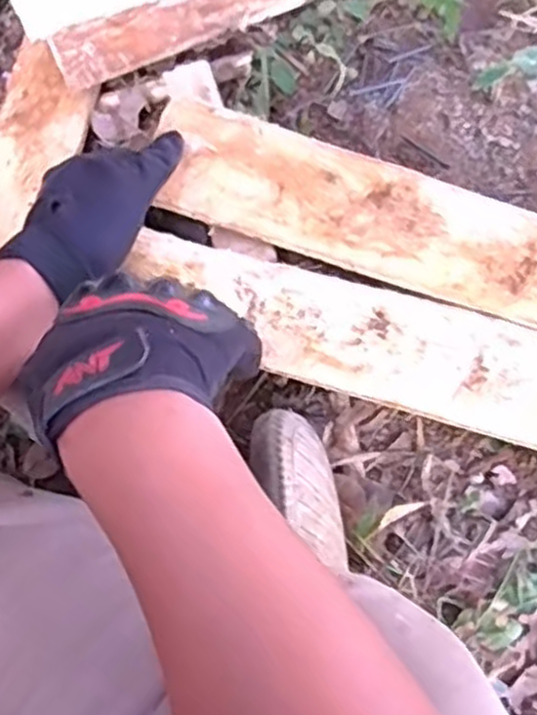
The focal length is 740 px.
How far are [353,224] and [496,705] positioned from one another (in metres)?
0.33

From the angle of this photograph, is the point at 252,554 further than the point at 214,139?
No

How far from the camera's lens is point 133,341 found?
301 millimetres

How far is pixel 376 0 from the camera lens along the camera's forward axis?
658 millimetres

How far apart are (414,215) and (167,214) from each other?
17.9cm

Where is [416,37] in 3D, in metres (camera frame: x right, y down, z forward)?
(0.128, -0.273, 0.654)

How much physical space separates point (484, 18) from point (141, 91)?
30.3cm

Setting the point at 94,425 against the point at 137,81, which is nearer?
the point at 94,425

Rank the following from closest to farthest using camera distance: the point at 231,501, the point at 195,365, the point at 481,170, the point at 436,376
1. the point at 231,501
2. the point at 195,365
3. the point at 436,376
4. the point at 481,170

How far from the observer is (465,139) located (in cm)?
63.0

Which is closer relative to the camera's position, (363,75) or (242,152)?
(242,152)

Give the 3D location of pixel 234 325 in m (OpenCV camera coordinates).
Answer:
(-0.017, -0.016, 0.376)

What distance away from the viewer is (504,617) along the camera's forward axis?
1.806 ft

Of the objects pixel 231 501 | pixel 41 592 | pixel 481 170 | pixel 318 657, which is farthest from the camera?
pixel 481 170

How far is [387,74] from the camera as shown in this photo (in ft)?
2.09

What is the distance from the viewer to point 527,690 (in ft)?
1.83

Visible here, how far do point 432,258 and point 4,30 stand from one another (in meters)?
0.49

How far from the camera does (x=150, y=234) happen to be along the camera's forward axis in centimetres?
51.7

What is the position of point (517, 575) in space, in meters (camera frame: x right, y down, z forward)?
(0.196, 0.171, 0.562)

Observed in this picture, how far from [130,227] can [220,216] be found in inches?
3.08

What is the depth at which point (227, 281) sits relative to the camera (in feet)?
1.68

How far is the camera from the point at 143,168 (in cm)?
48.7

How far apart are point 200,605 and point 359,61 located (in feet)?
1.69
